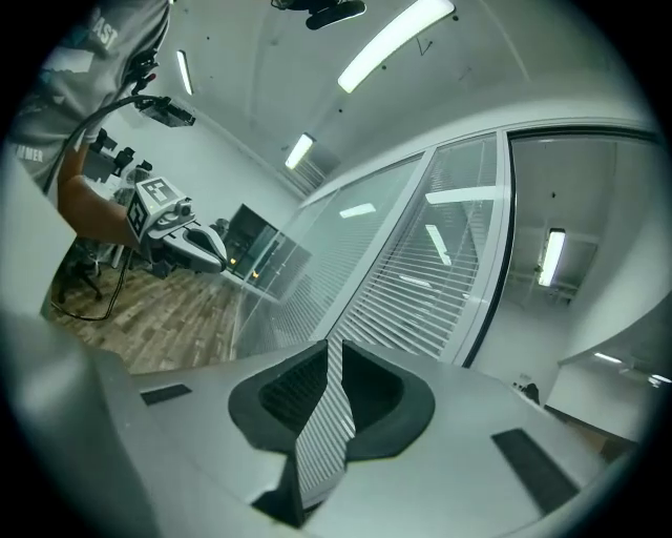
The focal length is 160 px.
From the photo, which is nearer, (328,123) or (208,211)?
(328,123)

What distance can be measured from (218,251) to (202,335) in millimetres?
2132

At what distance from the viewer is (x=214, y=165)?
322.1 centimetres

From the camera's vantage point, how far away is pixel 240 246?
4194 mm

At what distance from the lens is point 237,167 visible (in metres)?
3.547

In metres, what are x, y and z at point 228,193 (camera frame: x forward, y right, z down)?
(3.616, -2.968, -1.993)

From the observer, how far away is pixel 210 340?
1525 millimetres

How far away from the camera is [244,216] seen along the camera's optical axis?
405.5cm

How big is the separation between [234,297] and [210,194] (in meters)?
2.893

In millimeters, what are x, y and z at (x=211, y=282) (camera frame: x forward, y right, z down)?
(2958, -2766, 342)

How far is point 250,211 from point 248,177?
0.990m

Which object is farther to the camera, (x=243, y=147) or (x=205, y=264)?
(x=243, y=147)

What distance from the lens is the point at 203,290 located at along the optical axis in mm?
2446

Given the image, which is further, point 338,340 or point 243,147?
point 243,147

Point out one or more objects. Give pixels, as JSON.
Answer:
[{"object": "long strip lights", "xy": [394, 43]}]

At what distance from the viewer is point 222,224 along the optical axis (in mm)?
2951

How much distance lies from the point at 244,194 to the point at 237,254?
1.722m

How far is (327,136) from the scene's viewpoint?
2824mm
